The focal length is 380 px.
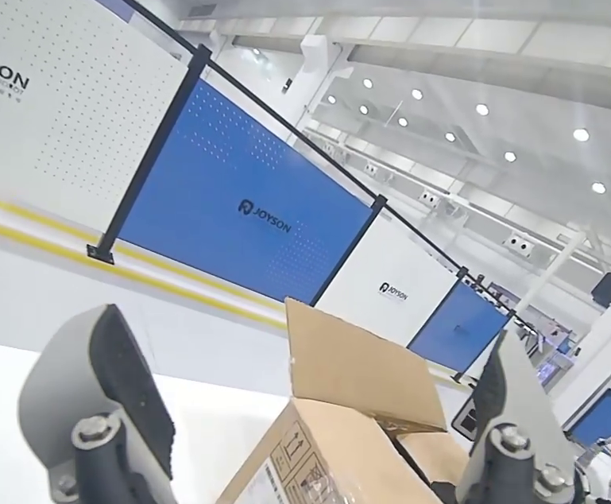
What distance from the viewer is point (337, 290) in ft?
9.811

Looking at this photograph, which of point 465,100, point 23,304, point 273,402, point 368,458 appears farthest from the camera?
point 465,100

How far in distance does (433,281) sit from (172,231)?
2.294 metres

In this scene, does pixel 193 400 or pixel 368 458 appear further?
pixel 193 400

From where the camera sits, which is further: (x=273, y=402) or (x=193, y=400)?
(x=273, y=402)

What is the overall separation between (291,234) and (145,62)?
1221 mm

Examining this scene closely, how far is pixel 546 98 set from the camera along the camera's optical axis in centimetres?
747.6

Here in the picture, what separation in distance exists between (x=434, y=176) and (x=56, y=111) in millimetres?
8307

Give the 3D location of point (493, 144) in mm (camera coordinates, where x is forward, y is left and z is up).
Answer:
(8788, -4183, 2391)

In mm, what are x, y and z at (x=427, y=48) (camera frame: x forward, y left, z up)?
(8619, -2566, 4290)

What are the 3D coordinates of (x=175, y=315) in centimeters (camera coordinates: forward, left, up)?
(200.9, 69.0, -33.9)

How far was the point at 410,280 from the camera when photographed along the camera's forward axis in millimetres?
3302

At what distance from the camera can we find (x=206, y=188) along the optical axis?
87.36 inches

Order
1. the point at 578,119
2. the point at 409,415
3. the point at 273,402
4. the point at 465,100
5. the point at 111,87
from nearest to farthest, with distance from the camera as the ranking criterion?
the point at 409,415 < the point at 273,402 < the point at 111,87 < the point at 578,119 < the point at 465,100

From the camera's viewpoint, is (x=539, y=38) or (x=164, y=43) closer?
(x=164, y=43)

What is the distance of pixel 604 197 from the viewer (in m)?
7.247

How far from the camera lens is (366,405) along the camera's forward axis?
431 millimetres

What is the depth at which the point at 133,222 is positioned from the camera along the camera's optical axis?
2140mm

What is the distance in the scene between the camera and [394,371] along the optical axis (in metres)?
0.514

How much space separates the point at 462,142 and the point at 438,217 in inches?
83.84

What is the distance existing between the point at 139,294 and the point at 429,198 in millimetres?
7657

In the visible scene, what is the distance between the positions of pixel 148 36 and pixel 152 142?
44.9cm

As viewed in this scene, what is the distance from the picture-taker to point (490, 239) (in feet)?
26.552
